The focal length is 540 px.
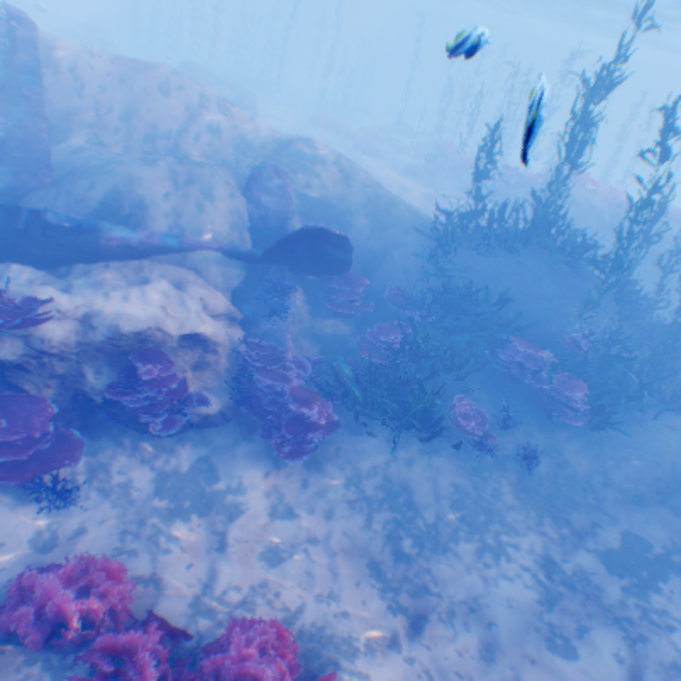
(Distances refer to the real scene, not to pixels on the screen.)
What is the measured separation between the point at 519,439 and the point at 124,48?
48.8 meters

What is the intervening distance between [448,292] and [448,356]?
5.13 ft

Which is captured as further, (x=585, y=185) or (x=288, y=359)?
(x=585, y=185)

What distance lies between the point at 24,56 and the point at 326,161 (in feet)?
24.1

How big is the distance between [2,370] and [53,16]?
189 ft

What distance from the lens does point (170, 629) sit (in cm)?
686

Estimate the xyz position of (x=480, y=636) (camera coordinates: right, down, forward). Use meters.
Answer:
(2.10, 4.38, 7.67)

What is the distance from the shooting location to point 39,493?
8.68 metres

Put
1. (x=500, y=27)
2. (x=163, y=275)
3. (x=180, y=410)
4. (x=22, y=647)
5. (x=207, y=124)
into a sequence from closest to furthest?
(x=22, y=647), (x=180, y=410), (x=163, y=275), (x=207, y=124), (x=500, y=27)

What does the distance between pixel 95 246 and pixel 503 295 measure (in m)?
8.76

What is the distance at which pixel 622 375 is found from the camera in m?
12.2

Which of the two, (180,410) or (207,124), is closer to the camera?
(180,410)

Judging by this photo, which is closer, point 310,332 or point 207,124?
point 310,332

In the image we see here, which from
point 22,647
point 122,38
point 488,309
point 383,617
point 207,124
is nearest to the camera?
point 22,647

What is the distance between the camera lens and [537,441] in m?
10.9

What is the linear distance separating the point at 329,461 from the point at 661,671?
241 inches

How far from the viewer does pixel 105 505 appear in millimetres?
8805

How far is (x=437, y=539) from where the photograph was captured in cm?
915

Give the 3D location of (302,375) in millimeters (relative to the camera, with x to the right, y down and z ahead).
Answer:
(-720, 747, 11475)

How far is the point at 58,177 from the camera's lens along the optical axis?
1339 cm

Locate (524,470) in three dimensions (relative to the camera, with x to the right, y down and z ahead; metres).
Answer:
(3.68, 2.57, 10.28)

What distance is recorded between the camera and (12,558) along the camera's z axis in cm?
775

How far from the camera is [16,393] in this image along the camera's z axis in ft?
29.0
